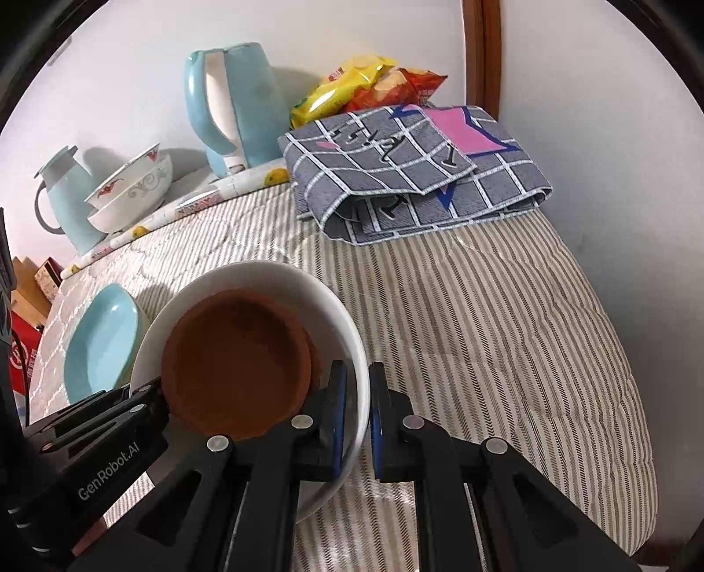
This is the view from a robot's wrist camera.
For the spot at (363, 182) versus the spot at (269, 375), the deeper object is the spot at (363, 182).
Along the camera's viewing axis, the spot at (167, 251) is 0.290 m out.
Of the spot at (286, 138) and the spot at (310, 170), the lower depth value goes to the spot at (310, 170).
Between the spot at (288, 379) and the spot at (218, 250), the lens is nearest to the spot at (288, 379).
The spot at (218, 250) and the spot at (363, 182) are 0.174 m apart.
